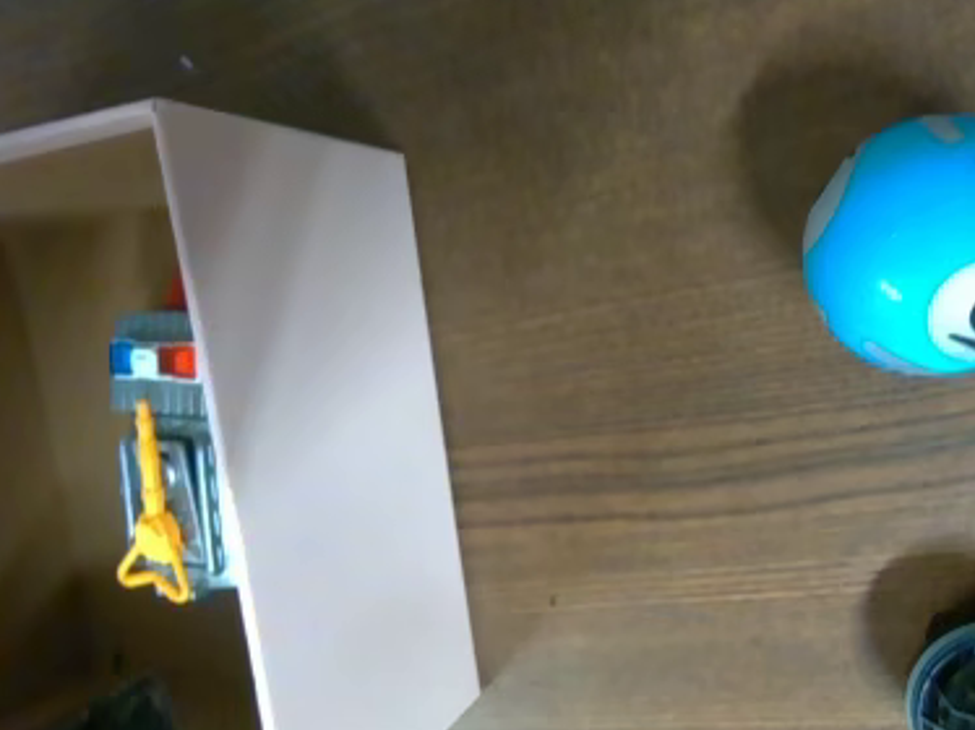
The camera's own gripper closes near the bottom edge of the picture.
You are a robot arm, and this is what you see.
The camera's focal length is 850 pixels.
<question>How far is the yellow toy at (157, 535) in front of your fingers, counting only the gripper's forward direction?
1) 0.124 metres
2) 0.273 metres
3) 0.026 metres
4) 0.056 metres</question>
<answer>1)</answer>
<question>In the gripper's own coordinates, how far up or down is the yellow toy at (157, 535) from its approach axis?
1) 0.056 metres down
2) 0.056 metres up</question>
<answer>1)</answer>
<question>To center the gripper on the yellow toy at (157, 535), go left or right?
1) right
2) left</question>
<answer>2)</answer>
